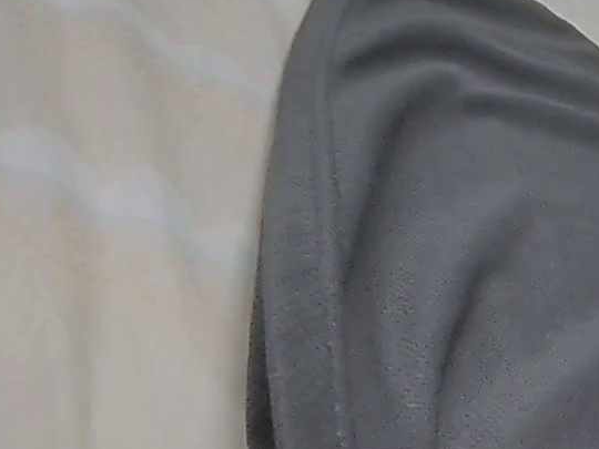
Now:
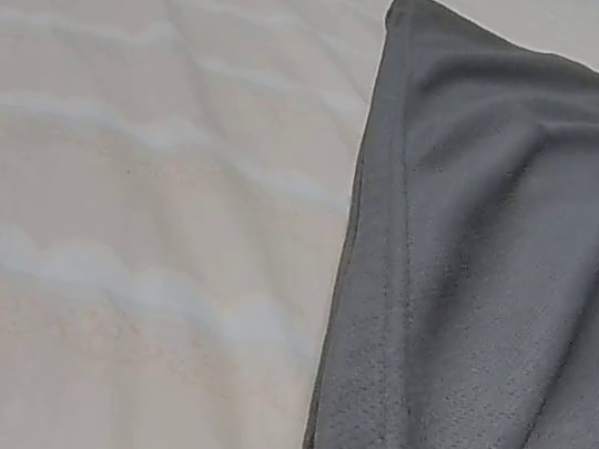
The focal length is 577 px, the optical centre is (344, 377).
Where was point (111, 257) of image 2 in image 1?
out of view
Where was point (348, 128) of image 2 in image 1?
[280, 18]
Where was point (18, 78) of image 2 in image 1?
out of view
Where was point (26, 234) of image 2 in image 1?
out of view
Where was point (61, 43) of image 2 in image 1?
out of view
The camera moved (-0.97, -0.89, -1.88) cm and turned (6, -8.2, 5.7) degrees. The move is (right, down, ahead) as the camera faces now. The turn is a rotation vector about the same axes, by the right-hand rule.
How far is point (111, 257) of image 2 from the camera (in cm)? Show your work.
In image 1: out of view, so can't triangulate
Depth by eye ≈ 15.8 cm
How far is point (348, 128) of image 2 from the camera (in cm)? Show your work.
In image 1: (280, 18)
Lens distortion: too large to triangulate
Depth by eye ≈ 24.2 cm
